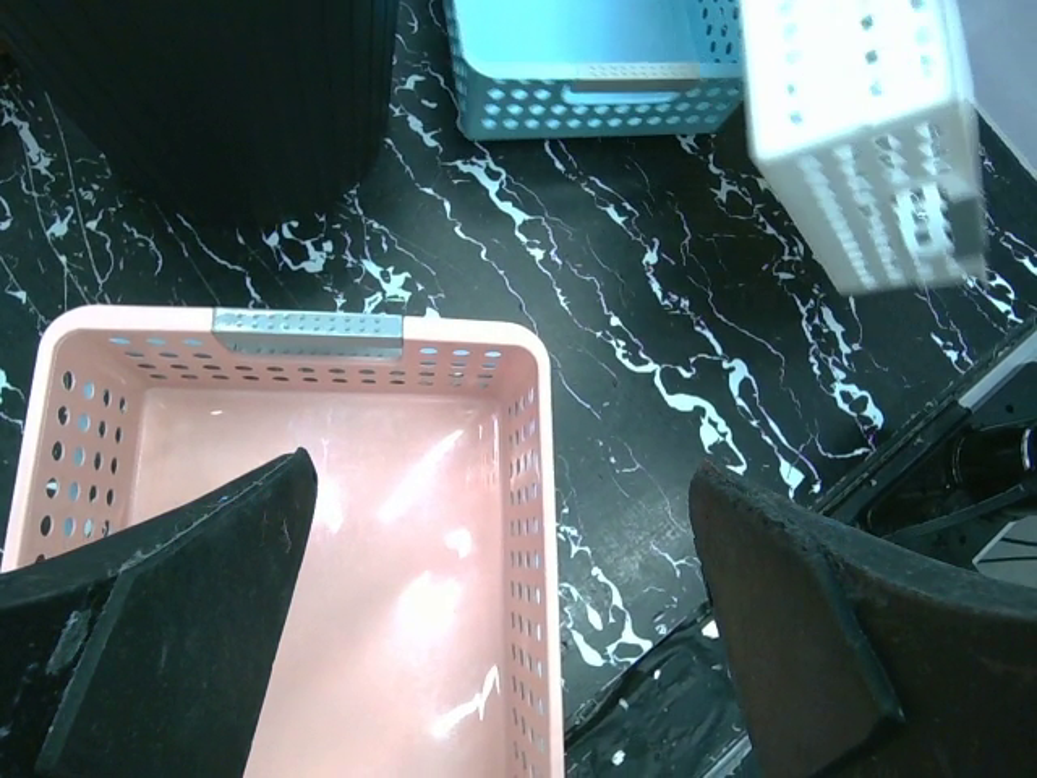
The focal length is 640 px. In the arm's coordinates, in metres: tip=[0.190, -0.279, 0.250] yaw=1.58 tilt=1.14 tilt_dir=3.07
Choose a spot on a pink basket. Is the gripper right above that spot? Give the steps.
Pink basket: pixel (389, 543)
Where the gripper would land: (436, 524)
Gap right in the picture ≈ -0.025 m
Gap up in the picture ≈ -0.011 m
Picture right, in the arm's axes = (cos(yaw), sin(yaw)) = (cos(1.58), sin(1.58)) = (-0.009, 1.000)
Picture up, in the arm's axes = (-sin(yaw), cos(yaw)) = (-1.000, -0.009)
Move = gap right × picture right + gap up × picture up = -0.025 × (-0.009, 1.000) + (-0.011) × (-1.000, -0.009) = (0.011, -0.025) m
Target = tip + move = (0.190, -0.279) + (0.011, -0.025) = (0.201, -0.304) m
Length of the move = √(0.011² + (-0.025)²) = 0.027 m
Lined up (within 0.02 m)? 0.027 ≥ 0.02, so no
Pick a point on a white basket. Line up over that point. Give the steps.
White basket: pixel (867, 136)
Where the gripper would land: (436, 524)
Gap right in the picture ≈ 0.164 m
Gap up in the picture ≈ 0.154 m
Picture right, in the arm's axes = (cos(yaw), sin(yaw)) = (cos(1.58), sin(1.58)) = (-0.009, 1.000)
Picture up, in the arm's axes = (-sin(yaw), cos(yaw)) = (-1.000, -0.009)
Move = gap right × picture right + gap up × picture up = 0.164 × (-0.009, 1.000) + 0.154 × (-1.000, -0.009) = (-0.155, 0.163) m
Target = tip + move = (0.190, -0.279) + (-0.155, 0.163) = (0.035, -0.116) m
Length of the move = √((-0.155)² + 0.163²) = 0.225 m
Lined up to begin with (within 0.02 m)? 0.225 ≥ 0.02, so no
